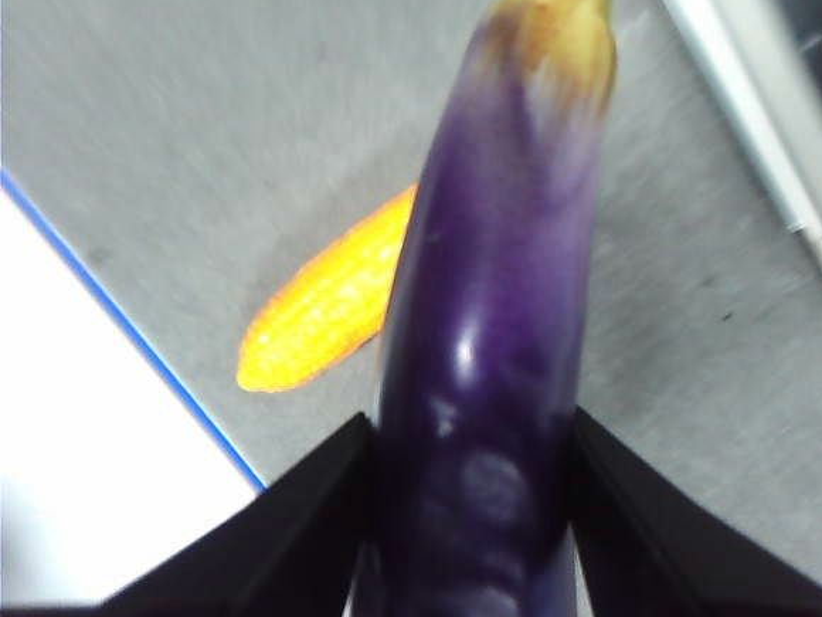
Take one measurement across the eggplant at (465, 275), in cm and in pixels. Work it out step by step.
Real size ≈ 3.1 cm
Edge pixels: (396, 270), (587, 285)
Size in pixels = √((587 - 396)² + (285 - 270)²) = 192 px
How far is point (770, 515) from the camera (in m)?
0.384
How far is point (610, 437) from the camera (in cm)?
10.6
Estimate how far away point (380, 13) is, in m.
0.315
